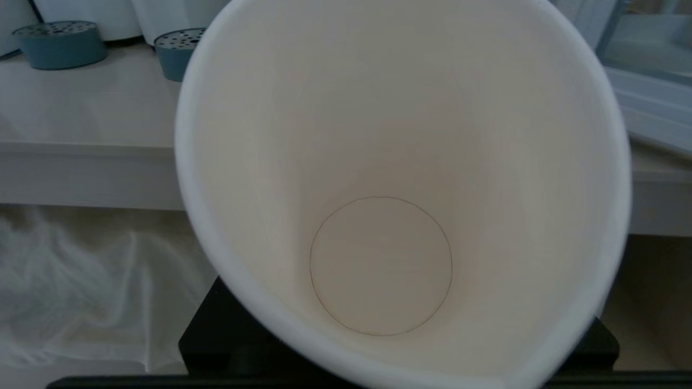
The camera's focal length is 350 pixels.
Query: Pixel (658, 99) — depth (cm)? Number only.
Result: 36.6
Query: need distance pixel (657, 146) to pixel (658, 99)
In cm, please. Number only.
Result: 5.2
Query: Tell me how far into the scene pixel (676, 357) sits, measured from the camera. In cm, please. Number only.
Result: 69.9
